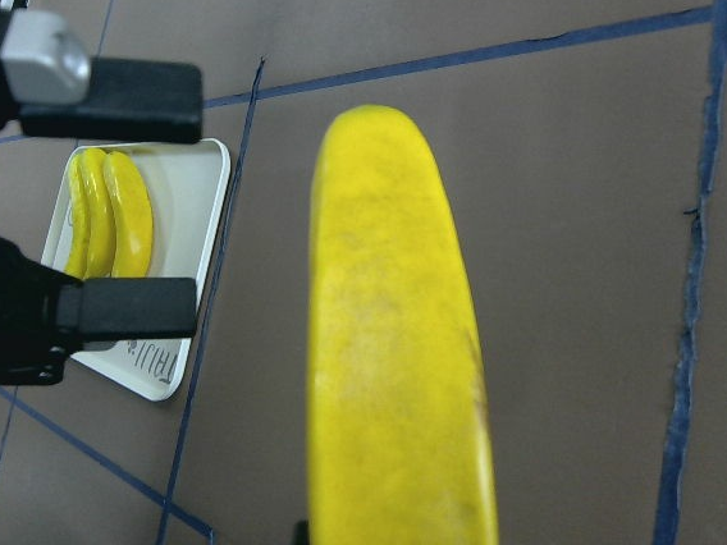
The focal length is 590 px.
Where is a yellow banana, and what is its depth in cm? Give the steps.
Pixel: (123, 179)
Opposite edges: (114, 215), (151, 212)
Span in the image = sqrt((151 - 114)^2 + (215 - 212)^2) = 37 px
Real span ≈ 4.0 cm
Distance = focal length * real span / span in the image = 590 * 4.0 / 37 = 63.8 cm
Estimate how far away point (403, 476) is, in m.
0.10
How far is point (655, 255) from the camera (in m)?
0.31
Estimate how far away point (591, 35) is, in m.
0.36
